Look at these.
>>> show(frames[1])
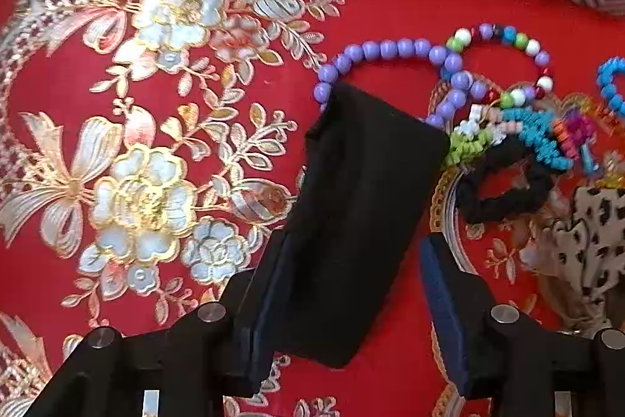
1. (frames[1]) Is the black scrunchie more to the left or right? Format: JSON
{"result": "right"}
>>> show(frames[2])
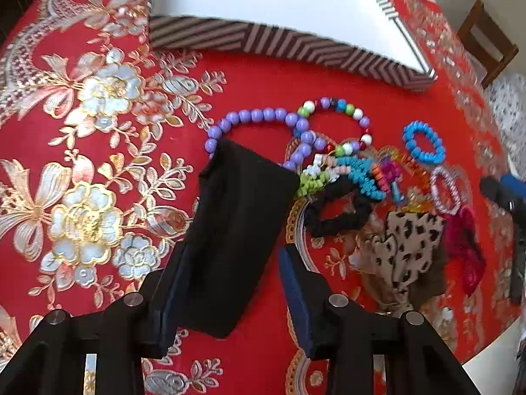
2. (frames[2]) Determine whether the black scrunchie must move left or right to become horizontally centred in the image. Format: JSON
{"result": "left"}
